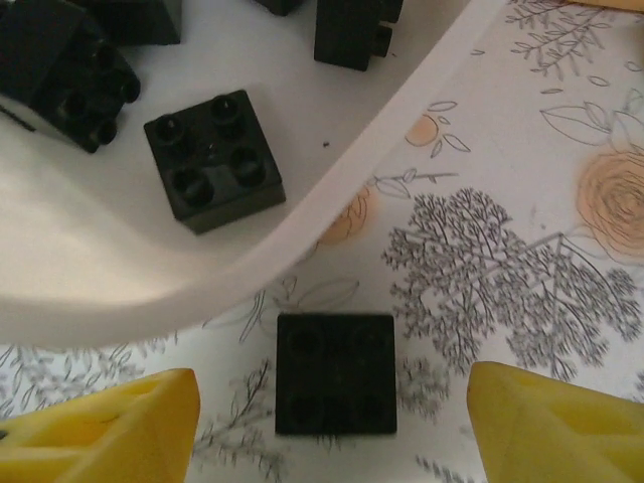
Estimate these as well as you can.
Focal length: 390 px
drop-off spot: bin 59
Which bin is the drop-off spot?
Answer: The drop-off spot is bin 59.
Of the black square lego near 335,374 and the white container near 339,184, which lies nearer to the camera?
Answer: the white container
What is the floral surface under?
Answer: A white container and a dark toy brick.
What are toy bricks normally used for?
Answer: They are snapped together to build things in play.
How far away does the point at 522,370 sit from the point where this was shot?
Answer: approximately 84 mm
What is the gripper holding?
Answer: Nothing, it's open.
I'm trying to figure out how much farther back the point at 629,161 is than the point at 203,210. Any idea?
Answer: approximately 29 mm
